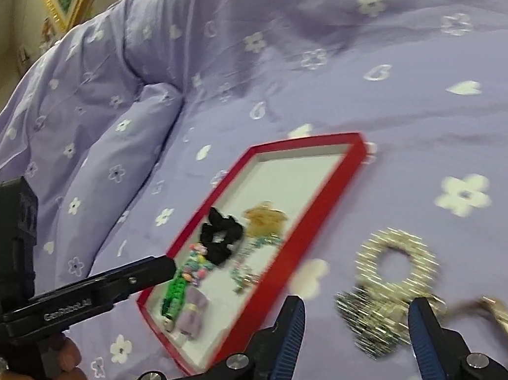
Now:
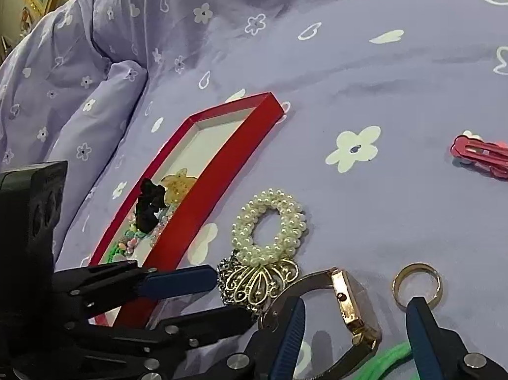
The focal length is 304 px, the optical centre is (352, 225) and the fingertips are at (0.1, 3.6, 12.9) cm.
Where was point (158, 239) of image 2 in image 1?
[261, 274]
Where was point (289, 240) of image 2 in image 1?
[428, 276]
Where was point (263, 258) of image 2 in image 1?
[406, 294]
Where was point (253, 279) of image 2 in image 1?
[394, 313]
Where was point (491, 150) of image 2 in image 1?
out of view
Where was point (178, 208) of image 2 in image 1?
[284, 244]
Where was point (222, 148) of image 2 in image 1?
[325, 185]
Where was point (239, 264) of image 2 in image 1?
[372, 300]
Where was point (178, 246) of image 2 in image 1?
[277, 280]
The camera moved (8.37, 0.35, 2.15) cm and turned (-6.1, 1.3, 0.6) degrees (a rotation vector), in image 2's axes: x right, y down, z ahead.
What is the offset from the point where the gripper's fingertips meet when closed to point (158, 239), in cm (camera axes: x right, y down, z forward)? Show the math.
Same point in image 1: (261, 274)
Lens distortion: too large to triangulate
Depth by eye ≈ 21.3 cm
Right of the camera ≈ -16.0 cm
Down from the camera ≈ 1.2 cm
Offset = (right, down, depth) − fingertips = (-16.0, 1.2, 21.3) − (0.1, 3.6, 12.9) = (-16.1, -2.4, 8.4) cm
Would closing now pinch that exact spot? no
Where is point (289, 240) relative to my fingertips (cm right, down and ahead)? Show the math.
Same point in image 1: (428, 276)
Lens distortion: small
With the camera's turn undone = (428, 276) rotated by (6.1, -1.3, -0.6) degrees = (420, 242)
Parallax in x = 420 − 289 = 131 px
Pixels from centre = 420 − 352 = 68 px
Depth = (focal length × move right − pixels from centre × move ahead) / parallax = (304 × 8.37 − 68 × 2.15) / 131 = (2544.48 − 146.2) / 131 = 2398.28 / 131 = 18.3 cm
Right of the camera = (x − centre x) × depth / focal length = (289 − 352) × 18.3 / 304 = -3.8 cm
Down from the camera = (y − centre y) × depth / focal length = (240 − 225) × 18.3 / 304 = 0.9 cm
Offset = (right, down, depth) − fingertips = (-3.8, 0.9, 18.3) − (0.1, 3.6, 12.9) = (-3.9, -2.7, 5.4) cm
Would closing now pinch that exact spot? no
